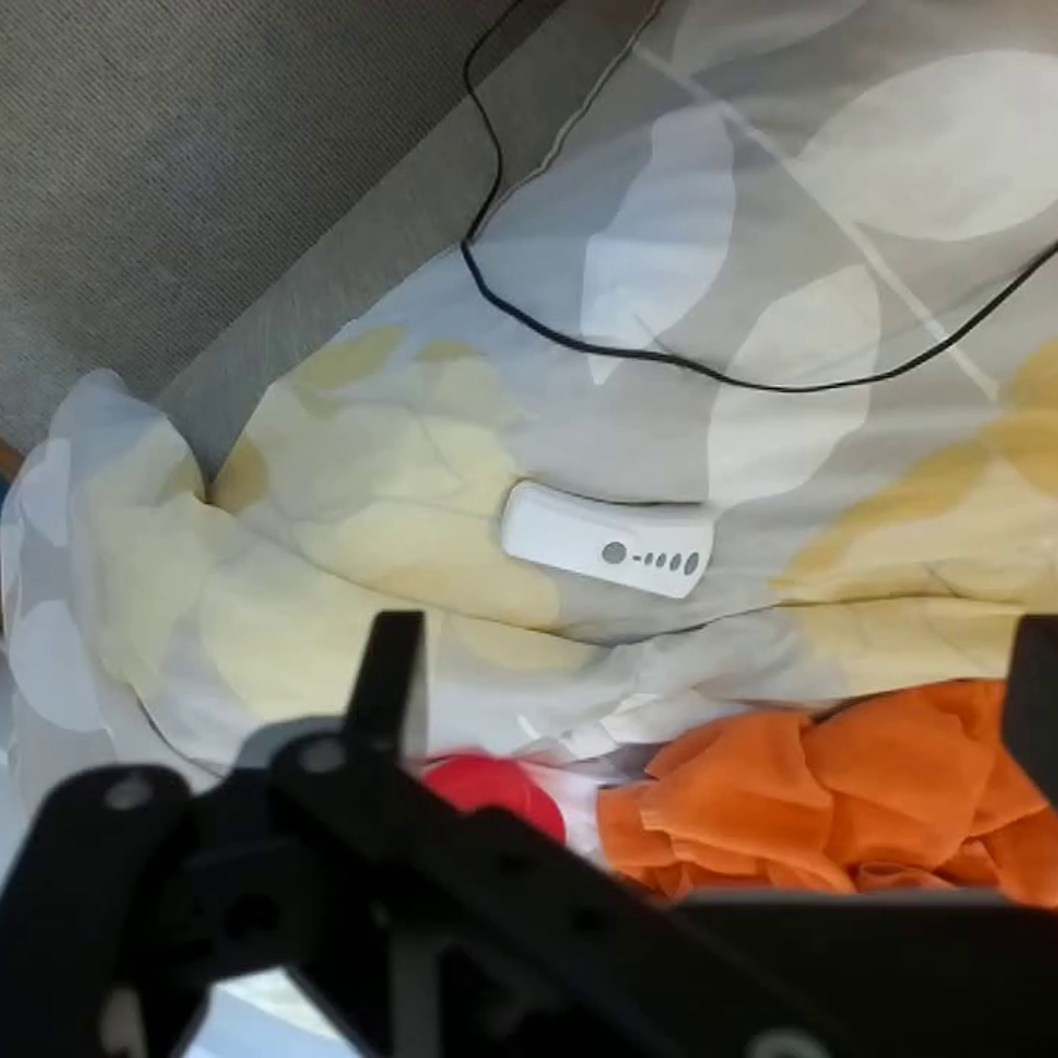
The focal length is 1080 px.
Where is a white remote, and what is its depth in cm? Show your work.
Location: (626, 545)
Edge pixels: (499, 524), (709, 555)
Size in pixels = √((709 − 499)² + (555 − 524)²) = 212 px
Physical size ≈ 13.2 cm
Depth = focal length × physical size ÷ size in pixels = 1080 × 13.2 ÷ 212 = 67.2 cm
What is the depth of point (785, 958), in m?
0.09
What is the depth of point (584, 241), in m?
0.60
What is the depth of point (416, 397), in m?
0.65
